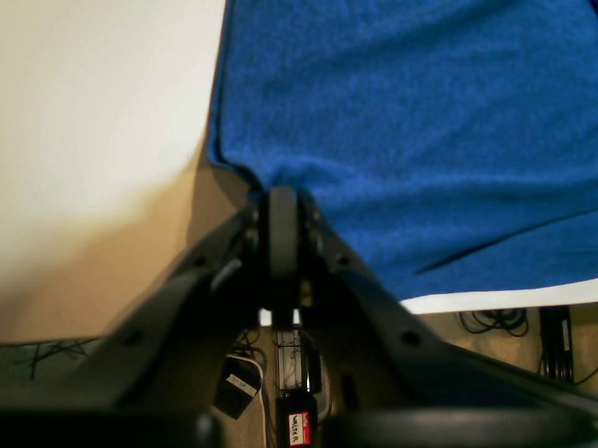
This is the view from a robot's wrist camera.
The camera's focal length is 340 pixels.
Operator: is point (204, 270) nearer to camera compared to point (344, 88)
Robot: yes
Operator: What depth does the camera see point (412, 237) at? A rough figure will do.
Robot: approximately 18 centimetres
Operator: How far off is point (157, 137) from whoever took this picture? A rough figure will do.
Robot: approximately 14 centimetres
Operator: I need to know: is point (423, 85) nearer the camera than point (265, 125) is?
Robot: no
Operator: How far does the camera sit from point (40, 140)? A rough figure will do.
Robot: approximately 13 centimetres
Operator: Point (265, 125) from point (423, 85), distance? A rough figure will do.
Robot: approximately 10 centimetres
